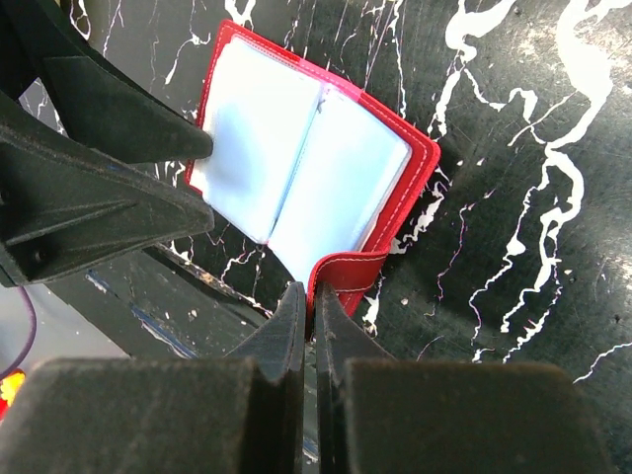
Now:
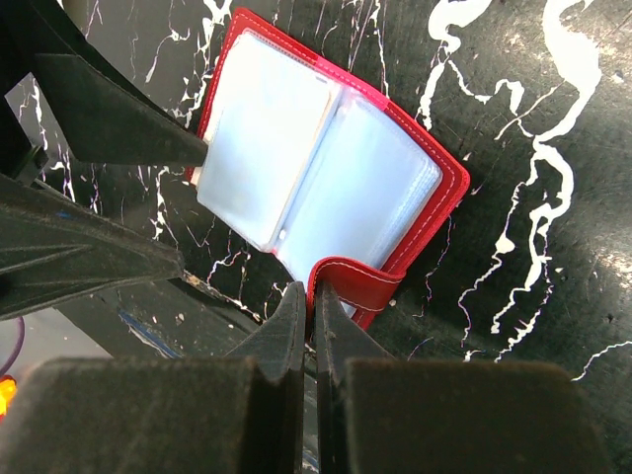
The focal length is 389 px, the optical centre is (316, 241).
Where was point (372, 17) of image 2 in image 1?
[391, 26]
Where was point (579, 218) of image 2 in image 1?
[588, 222]
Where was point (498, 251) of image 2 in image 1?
[509, 253]
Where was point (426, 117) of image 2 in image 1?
[441, 122]
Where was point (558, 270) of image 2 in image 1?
[567, 272]
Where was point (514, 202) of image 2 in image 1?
[526, 206]
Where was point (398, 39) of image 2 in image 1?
[415, 47]
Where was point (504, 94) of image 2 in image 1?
[517, 102]
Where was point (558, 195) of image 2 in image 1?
[568, 199]
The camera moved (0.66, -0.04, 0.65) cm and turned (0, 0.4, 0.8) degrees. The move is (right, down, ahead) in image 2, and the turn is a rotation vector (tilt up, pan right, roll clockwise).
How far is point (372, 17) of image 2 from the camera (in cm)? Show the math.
Match in image 1: (391, 26)
Lens distortion: small
Without the rotation = (391, 26) rotated by (0, -0.4, -0.8) degrees = (385, 25)
Parallax in x = 385 - 372 = 13 px
Pixels from centre = 385 - 316 = 69 px
Depth = (focal length · move right - pixels from centre · move ahead) / parallax = (389 · 0.66 - 69 · 0.65) / 13 = (256.74 - 44.85) / 13 = 211.89 / 13 = 16.3 cm
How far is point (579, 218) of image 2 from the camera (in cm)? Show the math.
Match in image 1: (588, 222)
Lens distortion: small
Without the rotation = (588, 222) rotated by (0, -0.4, -0.8) degrees = (584, 218)
Parallax in x = 584 - 579 = 5 px, too small to triangulate
Estimated depth ≈ 14.3 cm
